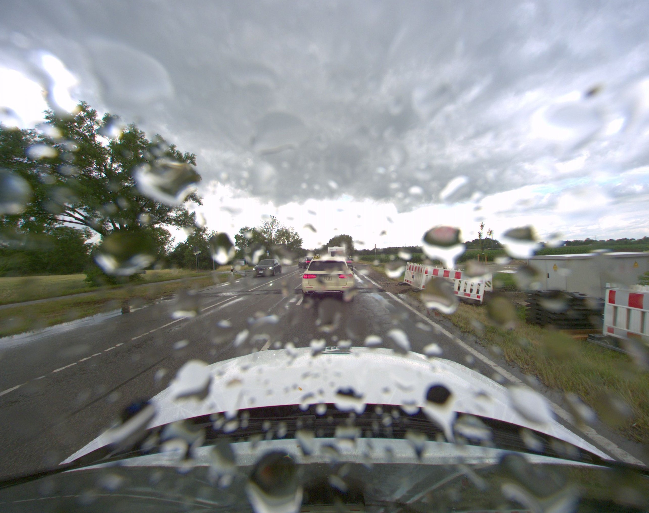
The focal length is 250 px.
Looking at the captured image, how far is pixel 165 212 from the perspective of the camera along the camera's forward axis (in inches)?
882

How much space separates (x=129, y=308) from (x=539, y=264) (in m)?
16.8

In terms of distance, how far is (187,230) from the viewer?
2608 cm

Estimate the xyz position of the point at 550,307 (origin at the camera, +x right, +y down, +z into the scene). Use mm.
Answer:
(5151, 1140, 5529)

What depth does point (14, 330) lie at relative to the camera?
6119mm

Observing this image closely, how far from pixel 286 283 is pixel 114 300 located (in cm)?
774

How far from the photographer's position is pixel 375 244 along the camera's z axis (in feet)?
106

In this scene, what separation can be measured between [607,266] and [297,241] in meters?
69.9

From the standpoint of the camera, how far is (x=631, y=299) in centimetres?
431

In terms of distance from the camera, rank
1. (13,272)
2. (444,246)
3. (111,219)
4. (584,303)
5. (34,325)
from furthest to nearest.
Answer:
(13,272) > (444,246) > (111,219) > (34,325) > (584,303)

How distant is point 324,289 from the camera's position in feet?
25.5

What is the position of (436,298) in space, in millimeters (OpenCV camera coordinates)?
(3602, 1322, 7871)

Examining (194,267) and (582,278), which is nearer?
(582,278)

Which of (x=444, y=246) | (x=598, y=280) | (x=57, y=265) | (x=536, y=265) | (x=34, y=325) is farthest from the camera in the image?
(x=57, y=265)

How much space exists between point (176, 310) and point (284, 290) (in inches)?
176

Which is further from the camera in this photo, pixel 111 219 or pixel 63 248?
pixel 63 248

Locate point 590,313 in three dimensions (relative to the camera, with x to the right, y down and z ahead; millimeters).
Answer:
(6080, 1281, 5547)

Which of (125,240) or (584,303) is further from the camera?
(125,240)

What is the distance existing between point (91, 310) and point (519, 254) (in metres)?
55.0

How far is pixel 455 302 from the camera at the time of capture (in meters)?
8.08

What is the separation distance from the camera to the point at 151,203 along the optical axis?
2242 centimetres

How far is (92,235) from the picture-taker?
73.4ft

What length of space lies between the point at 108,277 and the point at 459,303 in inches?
885
